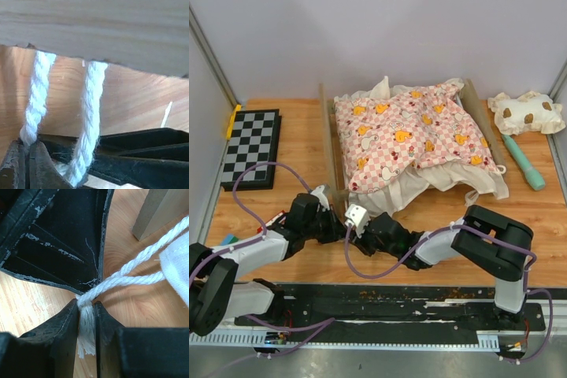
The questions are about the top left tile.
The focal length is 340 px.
In this photo, of the point at <59, 179> and the point at <2, 52>, the one closer to the camera is the point at <59, 179>.
From the look of it, the point at <89, 99> is 12.6 centimetres from the camera.
The point at <10, 151> sits 12.1 centimetres from the camera.
